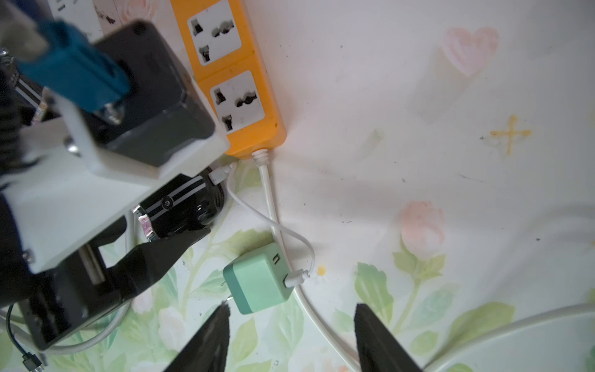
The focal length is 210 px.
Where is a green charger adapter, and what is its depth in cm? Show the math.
Position in the image: (255, 275)
Edges: (230, 291), (288, 267)
Size in the image = sqrt((288 - 230)^2 + (291 - 267)^2) = 63 px
Physical size ≈ 4.9 cm
Distance = focal length * physical size / size in the image = 210 * 4.9 / 63 = 16.3 cm
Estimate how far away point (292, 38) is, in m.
0.172
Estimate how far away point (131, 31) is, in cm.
7.2
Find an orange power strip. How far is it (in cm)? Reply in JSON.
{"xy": [213, 24], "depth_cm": 15.0}
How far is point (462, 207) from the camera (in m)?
0.165
